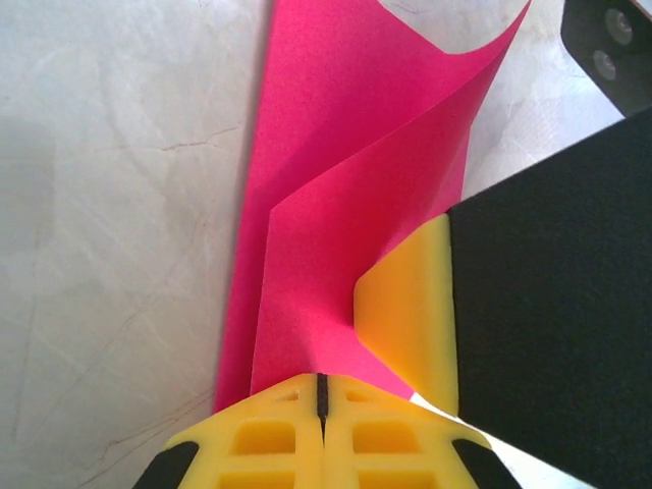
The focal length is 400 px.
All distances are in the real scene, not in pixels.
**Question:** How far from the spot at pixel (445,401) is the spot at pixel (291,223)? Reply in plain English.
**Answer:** The vector from the spot at pixel (291,223) to the spot at pixel (445,401) has a length of 1.9 inches.

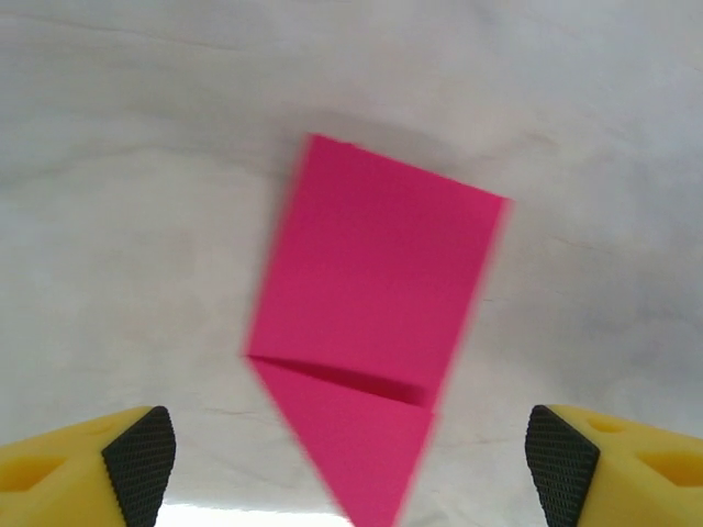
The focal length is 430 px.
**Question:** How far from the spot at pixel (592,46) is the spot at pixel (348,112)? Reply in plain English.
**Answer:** The vector from the spot at pixel (348,112) to the spot at pixel (592,46) has a length of 7.2 inches.

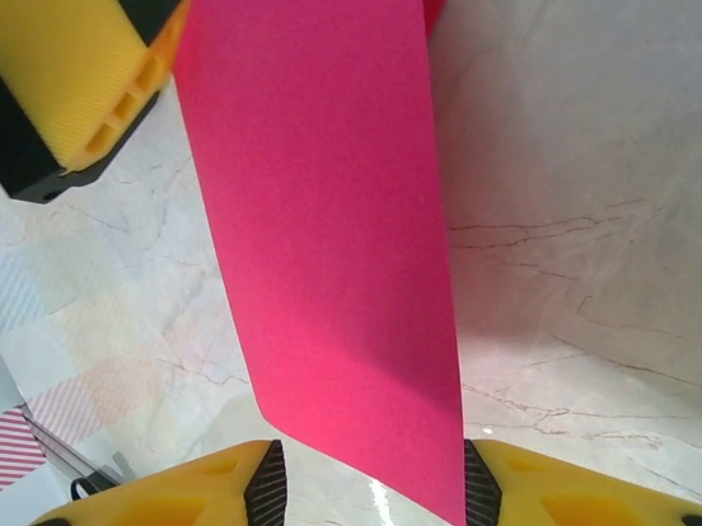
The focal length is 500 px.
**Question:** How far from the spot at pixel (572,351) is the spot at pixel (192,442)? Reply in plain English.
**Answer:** The vector from the spot at pixel (192,442) to the spot at pixel (572,351) has a length of 8.8 inches.

